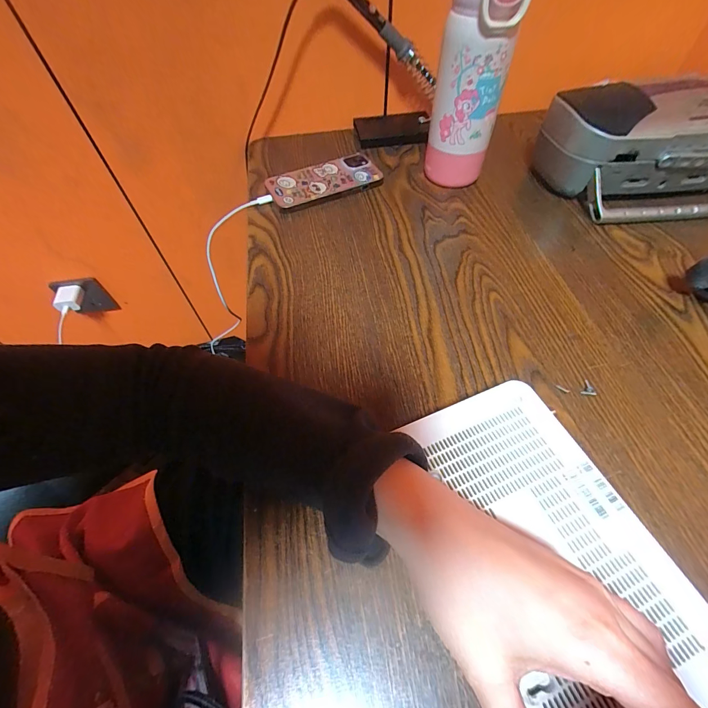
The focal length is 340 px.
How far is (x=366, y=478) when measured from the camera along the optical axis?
0.540 ft

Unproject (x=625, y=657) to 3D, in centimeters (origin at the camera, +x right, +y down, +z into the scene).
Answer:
(9.8, 10.9, 12.4)

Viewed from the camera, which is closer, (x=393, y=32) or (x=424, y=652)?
(x=424, y=652)

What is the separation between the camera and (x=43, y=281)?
0.678m

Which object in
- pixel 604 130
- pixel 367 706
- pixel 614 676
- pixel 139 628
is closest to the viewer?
pixel 614 676

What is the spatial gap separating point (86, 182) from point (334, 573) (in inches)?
29.25

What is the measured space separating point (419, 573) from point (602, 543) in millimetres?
118

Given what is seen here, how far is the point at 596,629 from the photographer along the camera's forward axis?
12.9 cm

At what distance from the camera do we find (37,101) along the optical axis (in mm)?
510

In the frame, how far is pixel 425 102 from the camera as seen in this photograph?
490 mm

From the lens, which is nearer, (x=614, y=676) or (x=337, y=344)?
(x=614, y=676)

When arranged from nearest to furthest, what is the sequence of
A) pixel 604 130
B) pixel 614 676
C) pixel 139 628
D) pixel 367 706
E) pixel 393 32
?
pixel 614 676 < pixel 367 706 < pixel 139 628 < pixel 604 130 < pixel 393 32

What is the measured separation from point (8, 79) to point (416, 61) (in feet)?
1.879

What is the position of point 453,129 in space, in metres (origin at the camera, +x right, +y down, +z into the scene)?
(0.107, -0.239, 0.367)

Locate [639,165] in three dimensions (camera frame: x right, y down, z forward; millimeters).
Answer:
(300, -198, 361)

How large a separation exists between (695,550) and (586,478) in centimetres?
8.7

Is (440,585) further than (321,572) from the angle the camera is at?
No

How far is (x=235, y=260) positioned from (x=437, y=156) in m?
0.452

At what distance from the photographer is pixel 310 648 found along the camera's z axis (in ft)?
0.643

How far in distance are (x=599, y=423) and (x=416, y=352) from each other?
15.0 centimetres

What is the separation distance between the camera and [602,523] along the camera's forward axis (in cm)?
20.0

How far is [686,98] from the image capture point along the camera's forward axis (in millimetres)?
347

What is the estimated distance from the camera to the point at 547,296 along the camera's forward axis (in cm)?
33.2
